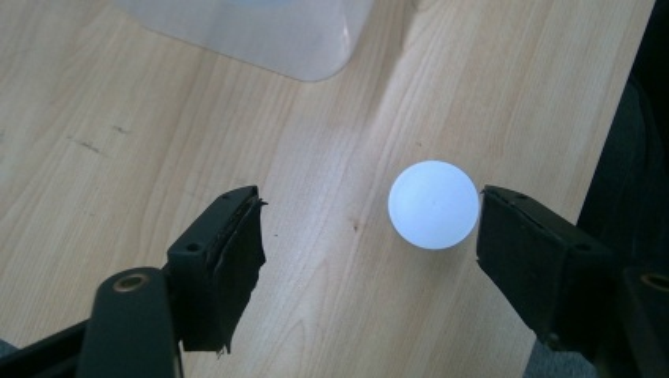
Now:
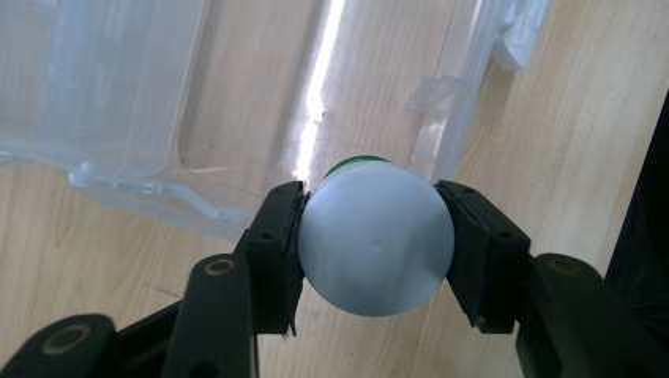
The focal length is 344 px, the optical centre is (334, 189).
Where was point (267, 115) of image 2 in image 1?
out of view
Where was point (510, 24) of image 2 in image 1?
out of view
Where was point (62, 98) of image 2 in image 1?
out of view
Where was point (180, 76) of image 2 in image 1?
out of view
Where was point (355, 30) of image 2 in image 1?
out of view
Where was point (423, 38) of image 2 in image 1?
out of view
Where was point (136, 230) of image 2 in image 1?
[72, 78]
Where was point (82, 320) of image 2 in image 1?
on the gripper
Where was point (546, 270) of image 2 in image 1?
on the gripper
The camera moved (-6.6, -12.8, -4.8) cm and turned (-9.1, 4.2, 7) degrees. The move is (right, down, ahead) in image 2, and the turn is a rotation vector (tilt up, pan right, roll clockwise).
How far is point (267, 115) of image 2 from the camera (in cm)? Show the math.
In image 1: out of view, so can't triangulate
Estimated depth ≈ 25.5 cm
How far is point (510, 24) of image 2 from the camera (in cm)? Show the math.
In image 1: out of view, so can't triangulate
Estimated depth ≈ 17.4 cm
